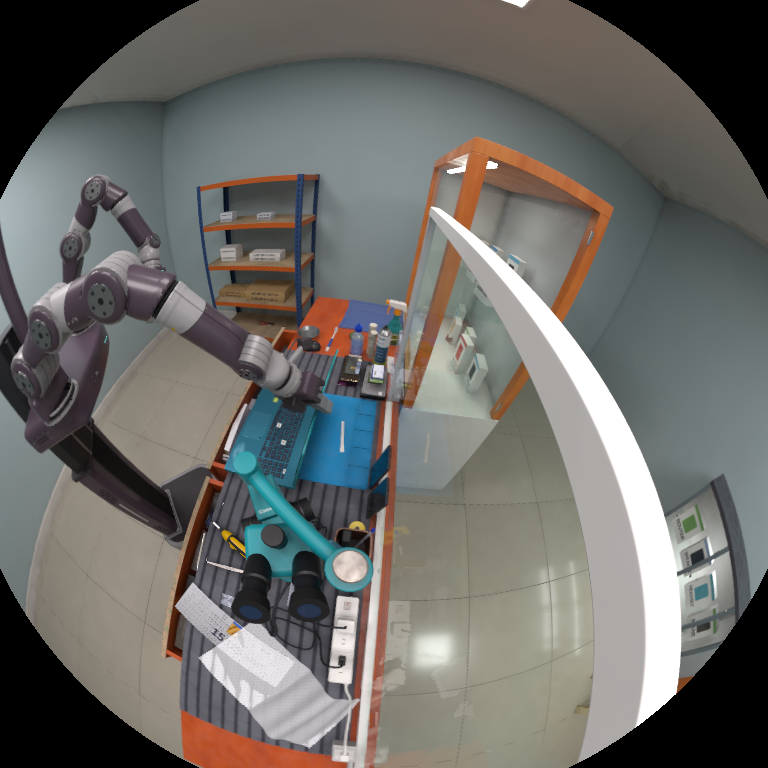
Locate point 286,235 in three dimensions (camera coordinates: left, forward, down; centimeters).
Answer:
(84.8, 186.6, -129.2)

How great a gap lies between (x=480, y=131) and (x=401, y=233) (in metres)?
1.113

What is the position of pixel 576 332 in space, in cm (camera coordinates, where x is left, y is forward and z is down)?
(-217.3, 229.4, -58.1)

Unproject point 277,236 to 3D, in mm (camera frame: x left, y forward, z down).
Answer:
(937, 1869, -1297)

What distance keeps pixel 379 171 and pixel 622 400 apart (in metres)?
3.124

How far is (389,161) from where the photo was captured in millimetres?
1415

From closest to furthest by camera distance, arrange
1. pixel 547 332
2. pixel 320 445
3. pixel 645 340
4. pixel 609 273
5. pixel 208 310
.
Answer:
1. pixel 547 332
2. pixel 208 310
3. pixel 320 445
4. pixel 645 340
5. pixel 609 273

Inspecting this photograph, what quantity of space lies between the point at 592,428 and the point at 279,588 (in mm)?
723

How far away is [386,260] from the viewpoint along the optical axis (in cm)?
202.2

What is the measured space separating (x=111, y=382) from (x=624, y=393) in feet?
16.545

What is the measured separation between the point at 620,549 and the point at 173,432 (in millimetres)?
2160

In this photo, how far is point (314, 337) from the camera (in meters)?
1.168

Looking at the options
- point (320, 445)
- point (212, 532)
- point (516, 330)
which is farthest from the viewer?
point (320, 445)

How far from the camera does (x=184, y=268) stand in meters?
2.015

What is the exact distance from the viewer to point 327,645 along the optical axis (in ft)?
1.234

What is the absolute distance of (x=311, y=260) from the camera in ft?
6.657

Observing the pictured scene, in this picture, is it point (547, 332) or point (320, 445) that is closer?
point (547, 332)

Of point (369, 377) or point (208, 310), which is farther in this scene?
point (369, 377)

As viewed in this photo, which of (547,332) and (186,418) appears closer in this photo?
(547,332)

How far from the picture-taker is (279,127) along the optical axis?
1160 mm

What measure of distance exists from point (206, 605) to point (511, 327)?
0.827 meters

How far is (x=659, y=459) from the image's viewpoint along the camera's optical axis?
1.261 meters

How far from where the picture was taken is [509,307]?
130mm
